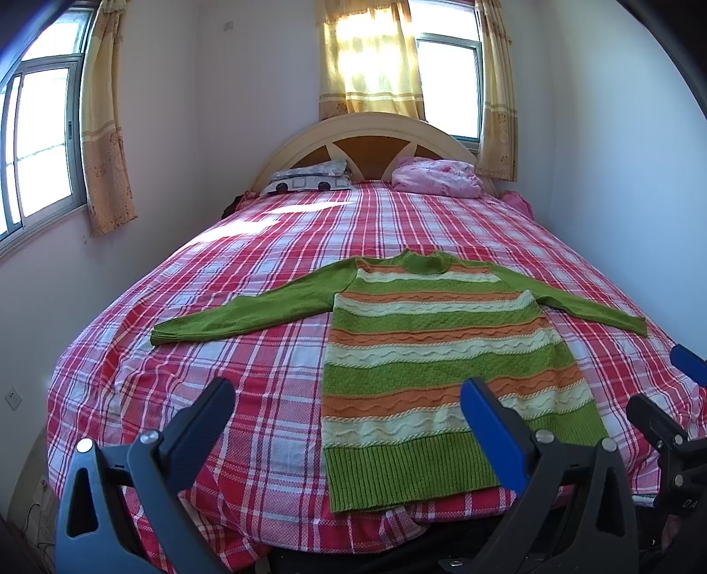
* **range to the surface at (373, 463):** 24.9 centimetres
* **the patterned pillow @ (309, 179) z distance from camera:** 159.5 centimetres
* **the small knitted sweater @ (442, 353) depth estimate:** 36.9 centimetres
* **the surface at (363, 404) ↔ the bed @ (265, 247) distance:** 60.6 centimetres
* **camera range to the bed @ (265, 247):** 78.0 centimetres
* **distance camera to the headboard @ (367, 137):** 167.4 centimetres
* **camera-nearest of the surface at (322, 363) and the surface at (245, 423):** the surface at (245, 423)
